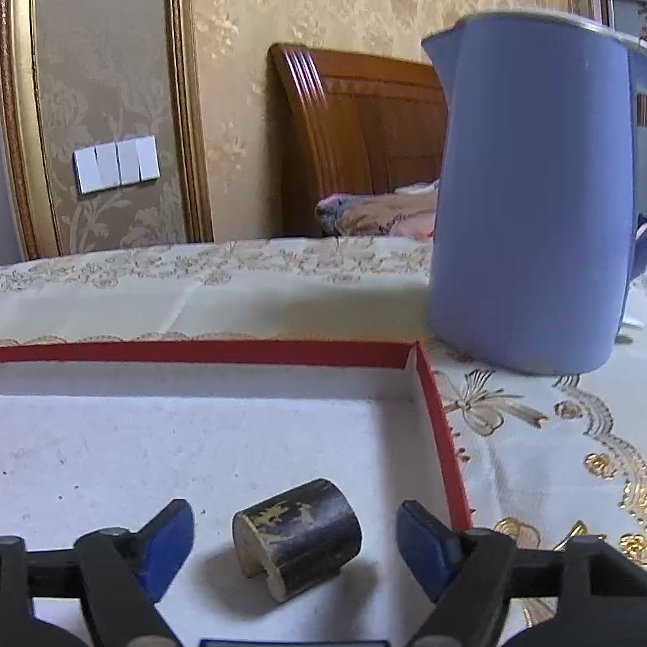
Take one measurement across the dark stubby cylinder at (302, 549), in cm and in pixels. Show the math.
Actual size ≈ 3.4 cm
Opposite edges: (277, 495), (318, 585)
Size in the image = √((318 - 277)² + (585 - 495)²) = 99 px
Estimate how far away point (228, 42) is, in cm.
91.2
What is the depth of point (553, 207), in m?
0.244
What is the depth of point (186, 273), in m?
0.472
